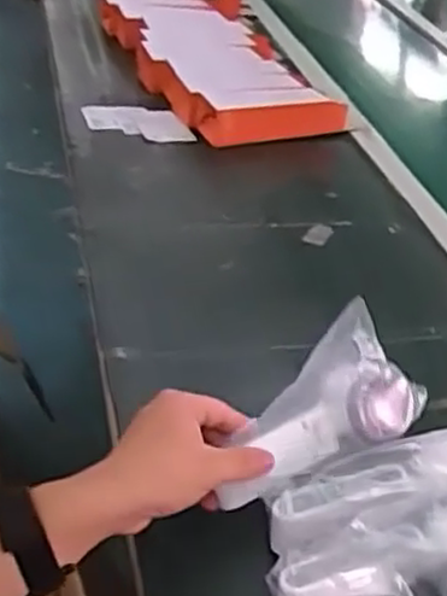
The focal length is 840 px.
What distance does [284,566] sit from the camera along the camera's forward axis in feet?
1.719

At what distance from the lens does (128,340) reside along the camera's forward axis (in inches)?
32.15

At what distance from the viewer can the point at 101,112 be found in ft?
4.001

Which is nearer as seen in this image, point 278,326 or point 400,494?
point 400,494

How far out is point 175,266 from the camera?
0.873 m

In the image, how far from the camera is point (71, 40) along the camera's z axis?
1.425m

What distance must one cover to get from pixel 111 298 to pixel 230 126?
1.422ft

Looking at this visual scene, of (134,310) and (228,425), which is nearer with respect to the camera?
(228,425)

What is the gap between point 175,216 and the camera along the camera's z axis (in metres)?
0.998

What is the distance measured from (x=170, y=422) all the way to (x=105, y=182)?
21.07 inches

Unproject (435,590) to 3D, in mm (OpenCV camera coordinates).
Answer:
(139, 193, 534)

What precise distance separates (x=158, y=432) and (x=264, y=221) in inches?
18.80

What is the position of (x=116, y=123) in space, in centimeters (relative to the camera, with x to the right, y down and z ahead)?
(-14.2, -23.6, 120.4)

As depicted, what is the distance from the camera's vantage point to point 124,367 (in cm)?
79.9

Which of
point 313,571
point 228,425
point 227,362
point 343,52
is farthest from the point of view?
point 343,52

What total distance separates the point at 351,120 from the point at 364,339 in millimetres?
654

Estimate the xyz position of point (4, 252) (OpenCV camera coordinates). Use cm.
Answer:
(-57.4, -11.6, 236.5)

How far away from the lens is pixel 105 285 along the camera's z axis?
2.849 feet

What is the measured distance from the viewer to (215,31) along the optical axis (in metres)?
1.432

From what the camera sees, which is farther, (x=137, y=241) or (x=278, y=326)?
(x=137, y=241)

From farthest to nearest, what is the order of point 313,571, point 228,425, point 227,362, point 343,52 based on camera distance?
point 343,52, point 227,362, point 228,425, point 313,571

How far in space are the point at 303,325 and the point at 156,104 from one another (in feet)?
1.879

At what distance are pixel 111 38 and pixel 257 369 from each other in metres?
0.876
